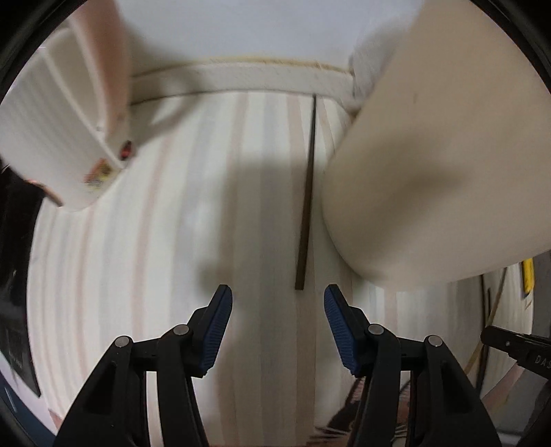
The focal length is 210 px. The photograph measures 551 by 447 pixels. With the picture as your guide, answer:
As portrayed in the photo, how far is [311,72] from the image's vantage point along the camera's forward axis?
0.653 feet

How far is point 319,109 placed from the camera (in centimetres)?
22.1

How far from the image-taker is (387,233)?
0.108m

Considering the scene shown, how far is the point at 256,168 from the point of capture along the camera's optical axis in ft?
0.611

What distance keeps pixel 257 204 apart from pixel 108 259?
0.487 ft

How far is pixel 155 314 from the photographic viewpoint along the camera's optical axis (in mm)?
139

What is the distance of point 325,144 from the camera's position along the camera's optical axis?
0.672 feet

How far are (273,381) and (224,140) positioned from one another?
222 mm

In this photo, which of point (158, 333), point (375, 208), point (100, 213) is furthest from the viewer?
point (100, 213)

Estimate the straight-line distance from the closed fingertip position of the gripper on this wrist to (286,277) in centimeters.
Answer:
3.1

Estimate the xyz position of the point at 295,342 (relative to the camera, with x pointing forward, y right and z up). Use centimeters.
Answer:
(14.6, 1.4, -8.5)

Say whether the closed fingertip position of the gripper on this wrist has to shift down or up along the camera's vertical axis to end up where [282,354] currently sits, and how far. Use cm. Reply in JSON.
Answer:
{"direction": "down", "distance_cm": 5.9}

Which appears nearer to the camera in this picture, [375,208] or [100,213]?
[375,208]

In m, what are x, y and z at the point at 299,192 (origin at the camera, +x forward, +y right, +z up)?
(0.184, 0.020, 0.035)

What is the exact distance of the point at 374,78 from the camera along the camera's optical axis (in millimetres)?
184

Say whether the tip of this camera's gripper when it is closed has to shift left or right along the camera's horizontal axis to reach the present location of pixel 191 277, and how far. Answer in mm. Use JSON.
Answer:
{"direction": "left", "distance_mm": 67}

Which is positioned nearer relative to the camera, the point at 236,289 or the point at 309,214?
the point at 236,289

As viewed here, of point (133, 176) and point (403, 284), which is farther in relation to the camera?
point (133, 176)

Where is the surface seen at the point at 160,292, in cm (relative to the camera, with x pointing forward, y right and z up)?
(14.5, -9.4, -4.8)

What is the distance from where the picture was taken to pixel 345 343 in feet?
0.248

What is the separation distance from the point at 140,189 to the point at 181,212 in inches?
2.16

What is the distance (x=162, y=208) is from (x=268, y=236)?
97 mm

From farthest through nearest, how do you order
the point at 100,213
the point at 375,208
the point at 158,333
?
1. the point at 100,213
2. the point at 158,333
3. the point at 375,208

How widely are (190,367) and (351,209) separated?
126 mm

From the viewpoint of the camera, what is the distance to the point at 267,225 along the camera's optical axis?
0.563ft

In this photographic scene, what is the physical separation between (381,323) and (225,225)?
15.9cm

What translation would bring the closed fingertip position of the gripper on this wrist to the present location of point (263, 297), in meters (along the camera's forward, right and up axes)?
(0.024, -0.010, -0.015)
